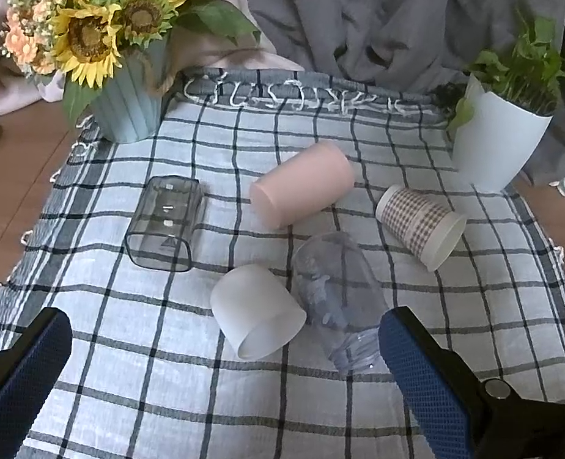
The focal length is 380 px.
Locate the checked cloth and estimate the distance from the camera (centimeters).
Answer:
[169, 431], 27.3 centimeters

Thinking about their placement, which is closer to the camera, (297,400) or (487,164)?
(297,400)

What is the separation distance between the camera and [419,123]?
0.619 m

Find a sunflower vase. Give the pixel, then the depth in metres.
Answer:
(129,107), 0.462 metres

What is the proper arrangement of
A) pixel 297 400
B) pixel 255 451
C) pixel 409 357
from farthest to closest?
pixel 297 400
pixel 255 451
pixel 409 357

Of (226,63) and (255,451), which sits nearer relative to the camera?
(255,451)

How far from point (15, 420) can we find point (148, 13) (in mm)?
400

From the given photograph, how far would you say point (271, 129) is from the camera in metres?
0.567

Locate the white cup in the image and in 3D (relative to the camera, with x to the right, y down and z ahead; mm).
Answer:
[257, 319], at (-18, 71, 290)

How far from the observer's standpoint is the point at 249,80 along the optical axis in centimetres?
59.5

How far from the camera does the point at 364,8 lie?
0.502 meters

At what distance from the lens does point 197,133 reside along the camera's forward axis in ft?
1.778

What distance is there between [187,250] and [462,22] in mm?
585

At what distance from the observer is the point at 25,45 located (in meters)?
0.292

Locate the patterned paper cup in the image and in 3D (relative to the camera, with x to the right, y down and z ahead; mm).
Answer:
[422,226], at (154, -2, 390)

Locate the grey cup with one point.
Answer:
(166, 224)

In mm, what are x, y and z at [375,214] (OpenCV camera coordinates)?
(113, -17, 445)

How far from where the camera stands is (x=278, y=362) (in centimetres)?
33.1

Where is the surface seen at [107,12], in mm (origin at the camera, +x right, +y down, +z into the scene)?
(-167, -216, 298)

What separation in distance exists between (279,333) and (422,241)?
0.183 metres

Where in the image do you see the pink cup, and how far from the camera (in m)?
(303, 184), 0.409 m

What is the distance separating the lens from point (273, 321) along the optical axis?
0.979 ft

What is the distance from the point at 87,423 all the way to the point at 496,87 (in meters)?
0.598
